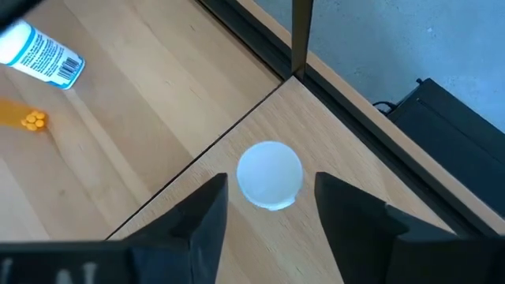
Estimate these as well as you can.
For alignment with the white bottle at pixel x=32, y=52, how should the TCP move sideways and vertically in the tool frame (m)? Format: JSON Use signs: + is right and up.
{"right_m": -0.191, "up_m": 0.053}
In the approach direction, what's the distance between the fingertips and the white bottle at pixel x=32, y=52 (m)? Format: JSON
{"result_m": 0.123}
